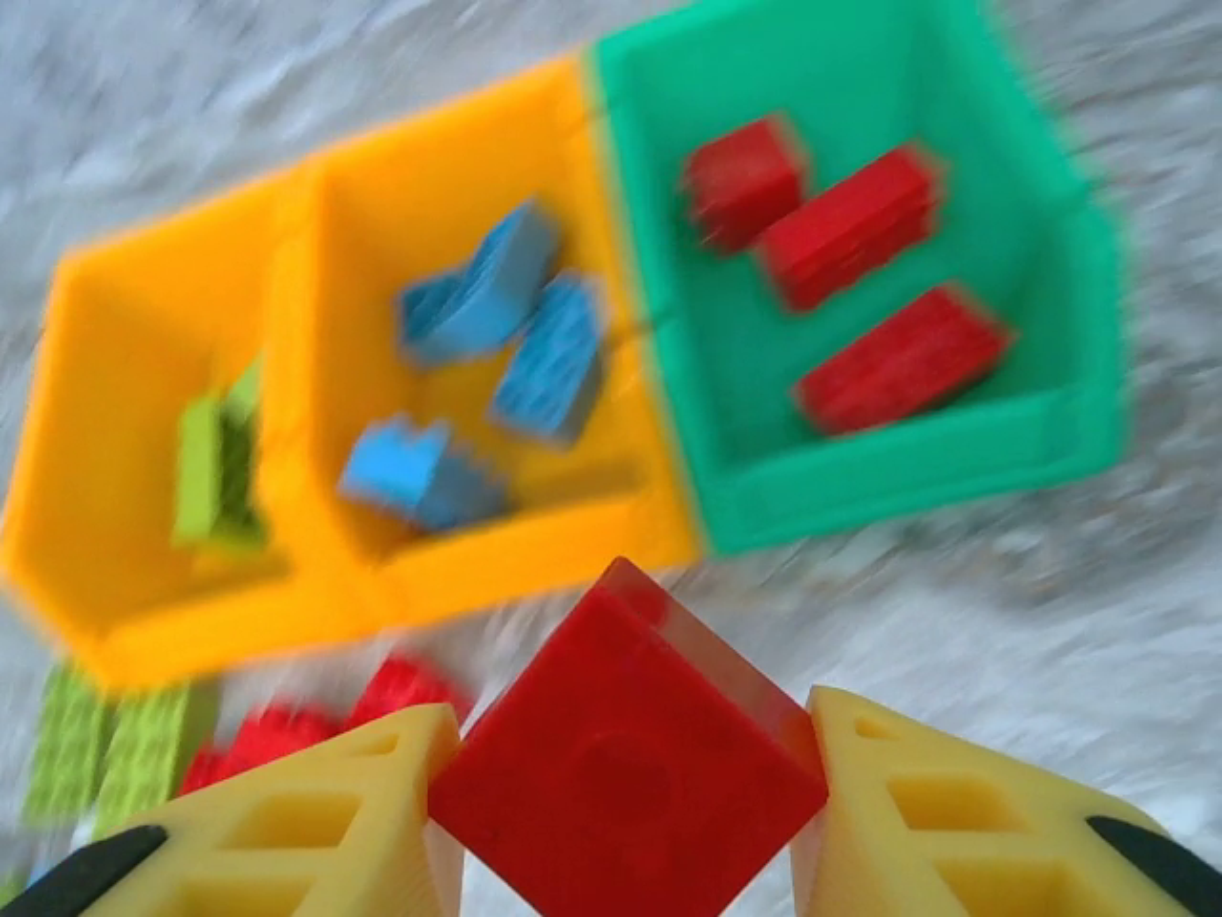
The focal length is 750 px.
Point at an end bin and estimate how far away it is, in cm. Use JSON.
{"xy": [212, 640], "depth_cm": 26.9}
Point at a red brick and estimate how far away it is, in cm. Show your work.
Pixel: (621, 734)
Endpoints: (518, 680), (749, 879)
Apparent span = sqrt((749 - 518)**2 + (879 - 680)**2) = 305 px
Physical span ~ 3.2 cm
Depth = focal length * physical span / apparent span = 750 * 3.2 / 305 = 7.9 cm
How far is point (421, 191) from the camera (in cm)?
29.8
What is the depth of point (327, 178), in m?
0.284
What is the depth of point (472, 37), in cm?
41.0
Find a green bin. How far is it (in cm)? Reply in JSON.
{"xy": [869, 488], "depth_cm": 21.9}
